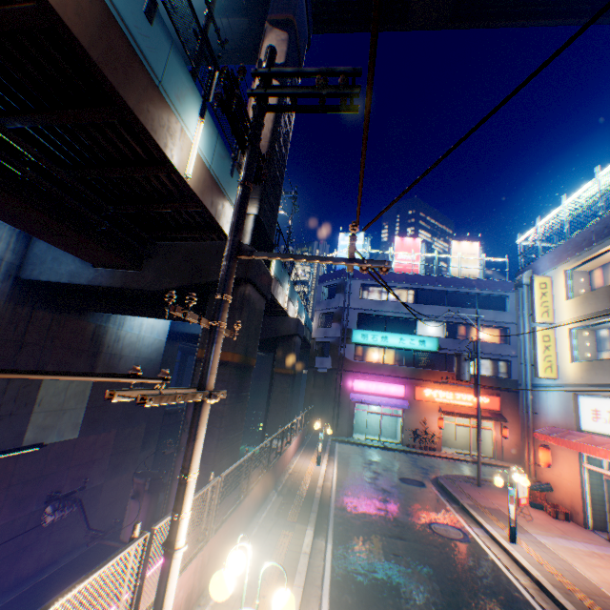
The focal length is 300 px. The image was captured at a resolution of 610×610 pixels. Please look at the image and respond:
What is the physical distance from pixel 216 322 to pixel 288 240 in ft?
70.3

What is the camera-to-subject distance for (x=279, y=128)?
14.5m

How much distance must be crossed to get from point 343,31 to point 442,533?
2666 cm

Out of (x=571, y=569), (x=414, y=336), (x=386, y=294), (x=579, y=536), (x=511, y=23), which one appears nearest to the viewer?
(x=571, y=569)

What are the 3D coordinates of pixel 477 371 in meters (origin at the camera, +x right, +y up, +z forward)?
(10.29, -3.96, 18.23)

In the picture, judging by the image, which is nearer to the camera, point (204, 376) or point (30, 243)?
point (204, 376)

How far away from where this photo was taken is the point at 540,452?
1451 centimetres

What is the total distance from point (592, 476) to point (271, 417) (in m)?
18.5

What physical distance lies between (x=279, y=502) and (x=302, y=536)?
2.36m

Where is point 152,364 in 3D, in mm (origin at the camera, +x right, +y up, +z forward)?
(-11011, -4288, 21953)

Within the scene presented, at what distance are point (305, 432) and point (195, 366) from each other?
15.0 metres

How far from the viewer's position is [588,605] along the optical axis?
7438 millimetres

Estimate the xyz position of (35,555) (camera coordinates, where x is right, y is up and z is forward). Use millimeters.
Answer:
(-12808, -11901, 14508)

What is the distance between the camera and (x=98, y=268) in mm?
12250

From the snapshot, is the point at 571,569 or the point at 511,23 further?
the point at 511,23

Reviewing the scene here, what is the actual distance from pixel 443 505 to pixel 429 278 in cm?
2061

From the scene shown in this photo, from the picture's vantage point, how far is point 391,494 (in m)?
14.3

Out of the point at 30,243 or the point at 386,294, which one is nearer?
the point at 30,243

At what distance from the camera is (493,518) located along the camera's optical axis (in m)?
12.2

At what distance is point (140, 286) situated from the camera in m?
11.8

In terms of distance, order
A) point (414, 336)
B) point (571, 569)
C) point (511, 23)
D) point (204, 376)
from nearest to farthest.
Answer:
1. point (204, 376)
2. point (571, 569)
3. point (511, 23)
4. point (414, 336)

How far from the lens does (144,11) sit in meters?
6.23

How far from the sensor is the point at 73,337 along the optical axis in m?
15.4
